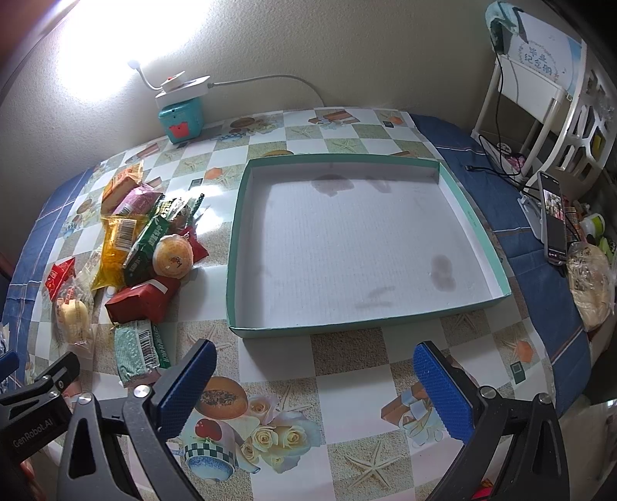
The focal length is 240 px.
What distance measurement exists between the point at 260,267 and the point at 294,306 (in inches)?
2.18

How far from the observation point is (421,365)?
0.10 metres

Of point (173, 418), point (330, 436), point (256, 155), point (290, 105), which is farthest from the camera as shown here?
point (290, 105)

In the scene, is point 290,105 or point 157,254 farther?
point 290,105

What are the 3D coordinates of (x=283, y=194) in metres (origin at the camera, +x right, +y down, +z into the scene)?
(-0.038, -0.099, 0.292)

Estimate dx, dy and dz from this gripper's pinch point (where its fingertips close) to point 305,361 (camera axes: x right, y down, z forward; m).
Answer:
(-0.007, 0.041, 0.066)

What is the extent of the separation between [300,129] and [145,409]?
18.16 inches

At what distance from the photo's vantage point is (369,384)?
18.4 cm

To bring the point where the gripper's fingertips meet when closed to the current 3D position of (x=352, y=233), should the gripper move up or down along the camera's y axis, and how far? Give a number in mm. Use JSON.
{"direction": "up", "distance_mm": 79}

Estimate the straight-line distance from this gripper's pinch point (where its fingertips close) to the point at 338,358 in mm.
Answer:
81

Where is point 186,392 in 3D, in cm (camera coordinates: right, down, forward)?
(-4.9, 4.7, 7.4)

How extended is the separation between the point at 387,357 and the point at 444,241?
163mm

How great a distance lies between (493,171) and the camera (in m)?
0.36

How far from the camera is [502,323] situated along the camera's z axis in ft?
0.68

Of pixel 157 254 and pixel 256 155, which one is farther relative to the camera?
pixel 256 155

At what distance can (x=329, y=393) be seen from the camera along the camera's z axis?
0.593 feet

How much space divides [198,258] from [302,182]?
0.548 feet

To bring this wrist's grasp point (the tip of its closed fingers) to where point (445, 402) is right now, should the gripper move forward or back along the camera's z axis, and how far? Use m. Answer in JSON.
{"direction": "back", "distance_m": 0.058}

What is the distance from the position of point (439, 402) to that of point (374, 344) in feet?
0.42

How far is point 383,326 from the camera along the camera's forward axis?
211 millimetres

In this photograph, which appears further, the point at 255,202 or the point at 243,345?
the point at 255,202

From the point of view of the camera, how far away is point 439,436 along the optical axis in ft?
0.50

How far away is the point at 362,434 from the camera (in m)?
0.16

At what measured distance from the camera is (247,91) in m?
0.39

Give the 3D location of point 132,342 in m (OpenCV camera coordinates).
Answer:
(-0.168, 0.066, 0.168)

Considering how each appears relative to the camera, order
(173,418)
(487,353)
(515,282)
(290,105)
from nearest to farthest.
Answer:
(173,418), (487,353), (515,282), (290,105)

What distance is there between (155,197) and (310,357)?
29.8 centimetres
